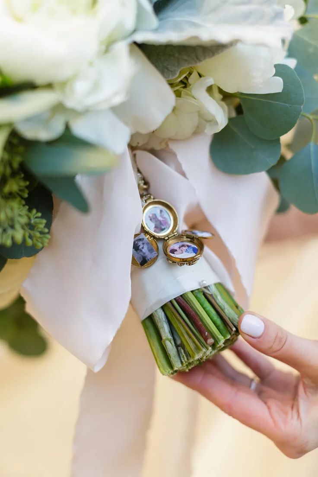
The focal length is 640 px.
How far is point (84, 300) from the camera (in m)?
0.394
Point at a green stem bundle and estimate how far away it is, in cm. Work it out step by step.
Location: (192, 328)
Endpoints: (153, 354), (234, 300)
Span in the image = sqrt((234 - 153)^2 + (354 - 300)^2) = 97 px
True span ≈ 6.1 cm
Depth = focal length * true span / span in the image = 640 * 6.1 / 97 = 40.2 cm
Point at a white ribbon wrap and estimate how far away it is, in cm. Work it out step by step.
Location: (166, 284)
Endpoints: (132, 296), (210, 267)
Span in the image = sqrt((210 - 132)^2 + (296 - 267)^2) = 83 px
True span ≈ 5.3 cm
Depth = focal length * true span / span in the image = 640 * 5.3 / 83 = 40.9 cm
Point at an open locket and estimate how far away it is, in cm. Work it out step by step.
Location: (167, 232)
Endpoints: (142, 221), (199, 258)
Span in the image = sqrt((199 - 142)^2 + (258 - 221)^2) = 68 px
True span ≈ 4.3 cm
Depth = focal length * true span / span in the image = 640 * 4.3 / 68 = 40.5 cm
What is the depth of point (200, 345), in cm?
39.5
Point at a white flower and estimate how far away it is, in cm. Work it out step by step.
Location: (188, 112)
Endpoints: (146, 147), (217, 87)
Span in the image = sqrt((217 - 146)^2 + (147 - 87)^2) = 93 px
True span ≈ 5.7 cm
Depth = focal length * true span / span in the image = 640 * 5.7 / 93 = 39.2 cm
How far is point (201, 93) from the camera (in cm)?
38.1
